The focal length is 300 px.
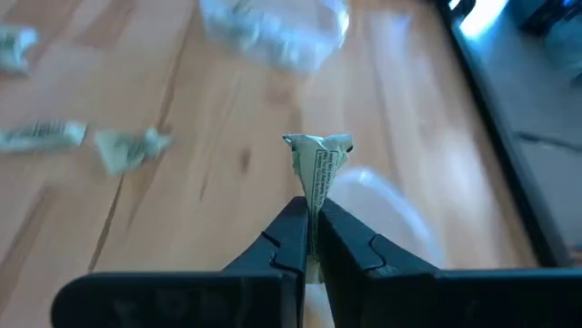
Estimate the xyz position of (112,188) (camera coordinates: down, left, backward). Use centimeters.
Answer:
(1.7, 11.9, -19.8)

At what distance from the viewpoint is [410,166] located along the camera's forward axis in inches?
11.34

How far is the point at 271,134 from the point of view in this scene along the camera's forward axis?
10.18 inches

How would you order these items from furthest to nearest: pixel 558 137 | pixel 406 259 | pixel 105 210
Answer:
pixel 558 137
pixel 105 210
pixel 406 259

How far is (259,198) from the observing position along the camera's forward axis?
22.5 cm

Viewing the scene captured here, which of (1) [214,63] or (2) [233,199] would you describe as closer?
(2) [233,199]

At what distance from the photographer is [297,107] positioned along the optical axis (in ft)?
0.935

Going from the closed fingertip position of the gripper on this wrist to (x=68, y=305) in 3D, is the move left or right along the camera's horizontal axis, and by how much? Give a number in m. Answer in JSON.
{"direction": "left", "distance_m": 0.037}

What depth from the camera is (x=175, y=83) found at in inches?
10.12

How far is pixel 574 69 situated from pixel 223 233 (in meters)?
3.496

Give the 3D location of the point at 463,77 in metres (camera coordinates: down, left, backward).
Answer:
(-0.119, -0.243, -0.409)

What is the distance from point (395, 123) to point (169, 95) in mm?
224

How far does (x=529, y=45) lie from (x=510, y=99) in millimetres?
1064

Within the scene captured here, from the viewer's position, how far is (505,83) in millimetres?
2131

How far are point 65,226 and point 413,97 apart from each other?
351 mm

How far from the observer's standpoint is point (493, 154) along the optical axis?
0.337m

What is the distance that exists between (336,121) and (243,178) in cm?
11.5

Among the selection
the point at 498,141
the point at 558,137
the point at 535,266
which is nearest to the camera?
the point at 535,266

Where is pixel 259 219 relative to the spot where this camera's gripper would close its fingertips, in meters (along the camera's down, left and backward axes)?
(0.022, 0.032, -0.107)

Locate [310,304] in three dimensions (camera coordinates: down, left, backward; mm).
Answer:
(93, -14, -193)

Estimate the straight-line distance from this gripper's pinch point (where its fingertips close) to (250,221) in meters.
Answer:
0.113

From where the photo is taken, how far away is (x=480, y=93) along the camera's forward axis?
0.380 metres

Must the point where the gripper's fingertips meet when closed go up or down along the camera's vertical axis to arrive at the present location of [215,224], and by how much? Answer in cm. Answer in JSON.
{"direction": "down", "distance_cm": 2.4}

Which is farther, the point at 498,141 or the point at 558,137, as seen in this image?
the point at 558,137

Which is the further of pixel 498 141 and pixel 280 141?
pixel 498 141

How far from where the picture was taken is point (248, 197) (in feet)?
0.729

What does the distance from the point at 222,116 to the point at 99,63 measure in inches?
4.36
